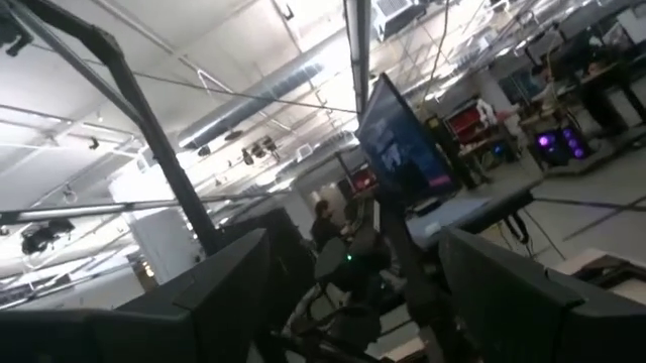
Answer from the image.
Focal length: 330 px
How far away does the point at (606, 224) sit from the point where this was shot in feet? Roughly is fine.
roughly 9ft
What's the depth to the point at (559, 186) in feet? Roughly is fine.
roughly 13ft
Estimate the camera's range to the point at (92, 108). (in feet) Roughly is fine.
roughly 10ft
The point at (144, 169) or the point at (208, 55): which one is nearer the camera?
the point at (208, 55)
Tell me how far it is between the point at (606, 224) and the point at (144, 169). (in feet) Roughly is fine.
roughly 15ft
